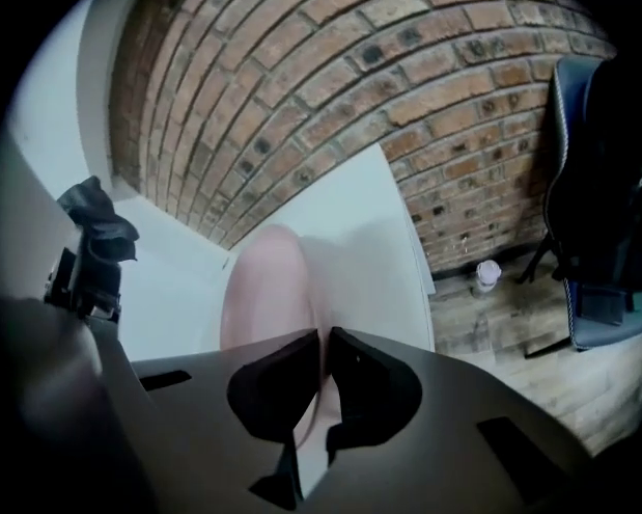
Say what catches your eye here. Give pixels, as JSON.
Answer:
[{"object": "round pale pink plate", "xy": [261, 290]}, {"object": "white table", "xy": [359, 228]}]

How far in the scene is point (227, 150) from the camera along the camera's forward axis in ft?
1.034

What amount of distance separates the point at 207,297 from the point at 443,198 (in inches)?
38.85

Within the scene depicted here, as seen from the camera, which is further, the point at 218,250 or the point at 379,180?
the point at 218,250

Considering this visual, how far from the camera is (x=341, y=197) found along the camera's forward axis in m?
0.273

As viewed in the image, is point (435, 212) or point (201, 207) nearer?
point (435, 212)

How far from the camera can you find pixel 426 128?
218 mm

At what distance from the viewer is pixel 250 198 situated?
444mm

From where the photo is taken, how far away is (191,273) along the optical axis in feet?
2.019

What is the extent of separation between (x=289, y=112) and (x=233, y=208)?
35.9 cm

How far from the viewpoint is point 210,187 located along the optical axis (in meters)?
0.418

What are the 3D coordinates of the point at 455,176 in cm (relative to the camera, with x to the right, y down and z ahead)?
(32.3, -19.4, 27.8)

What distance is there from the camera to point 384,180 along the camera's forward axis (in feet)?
0.718

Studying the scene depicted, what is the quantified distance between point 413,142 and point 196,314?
990 millimetres

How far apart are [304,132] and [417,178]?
0.909ft

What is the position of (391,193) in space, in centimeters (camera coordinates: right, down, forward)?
(9.9, -8.9, 20.1)

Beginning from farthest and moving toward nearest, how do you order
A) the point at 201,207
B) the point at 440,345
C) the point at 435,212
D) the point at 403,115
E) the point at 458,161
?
the point at 440,345 → the point at 201,207 → the point at 435,212 → the point at 458,161 → the point at 403,115

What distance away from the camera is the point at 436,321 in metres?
0.629
